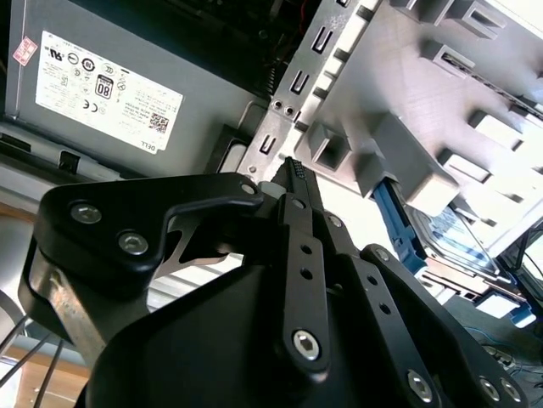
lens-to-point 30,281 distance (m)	0.081
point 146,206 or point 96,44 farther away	point 96,44
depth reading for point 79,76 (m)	0.184
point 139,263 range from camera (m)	0.070
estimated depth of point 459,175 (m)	0.366
